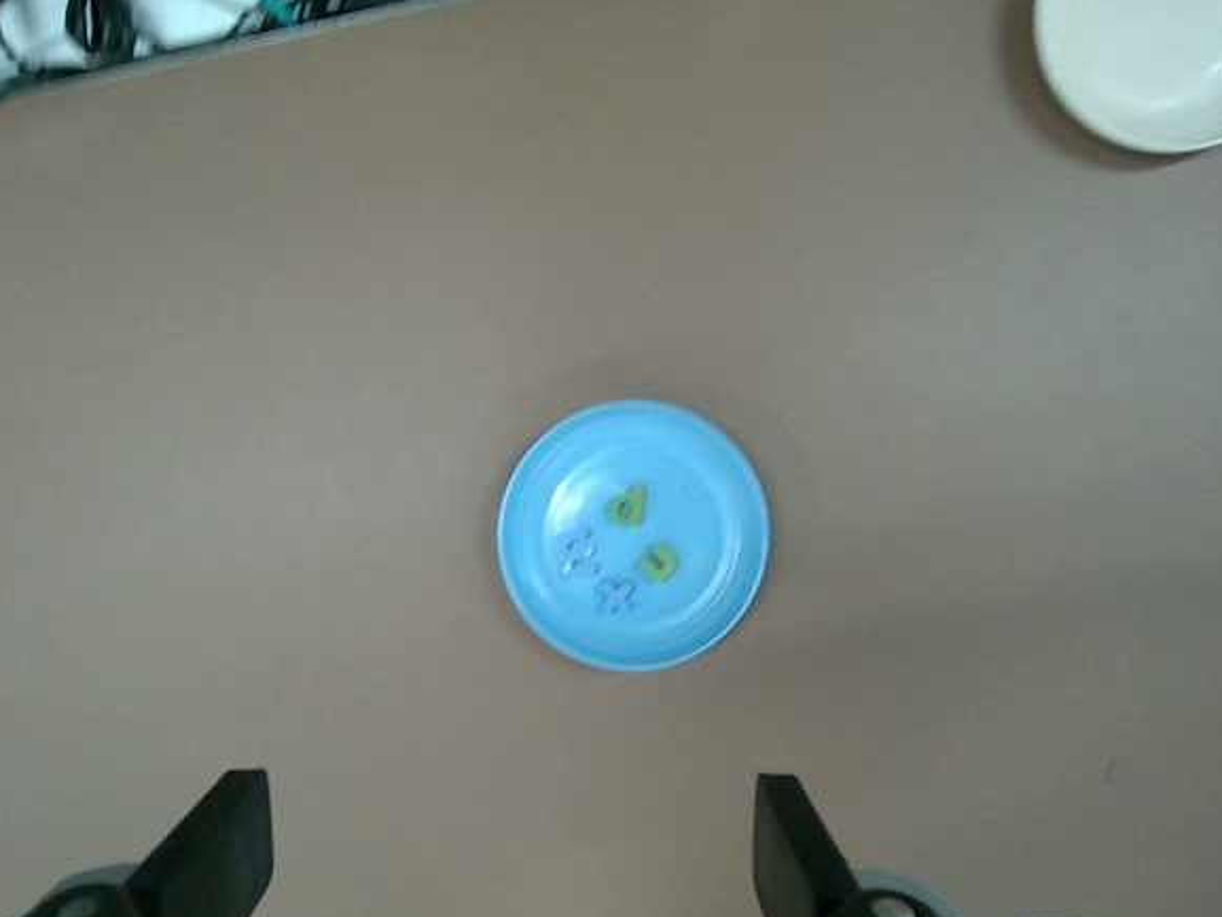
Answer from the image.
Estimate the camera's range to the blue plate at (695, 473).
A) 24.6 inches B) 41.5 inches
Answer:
A
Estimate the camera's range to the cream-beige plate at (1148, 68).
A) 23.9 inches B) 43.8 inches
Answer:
A
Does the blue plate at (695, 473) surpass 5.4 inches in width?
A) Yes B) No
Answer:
A
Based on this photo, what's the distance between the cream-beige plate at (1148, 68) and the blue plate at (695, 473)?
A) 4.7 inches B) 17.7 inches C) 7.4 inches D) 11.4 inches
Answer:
B
